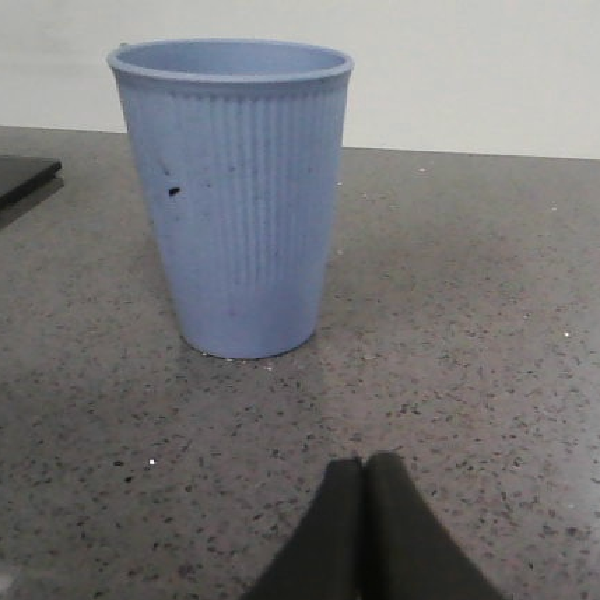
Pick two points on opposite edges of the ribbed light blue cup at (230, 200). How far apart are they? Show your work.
Physical size ≈ 12.8 cm
Edge pixels: (230, 39), (230, 357)
Size in pixels = 357 - 39 = 318 px
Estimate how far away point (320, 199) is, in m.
0.247
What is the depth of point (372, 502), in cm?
9.7
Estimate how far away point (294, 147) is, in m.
0.225
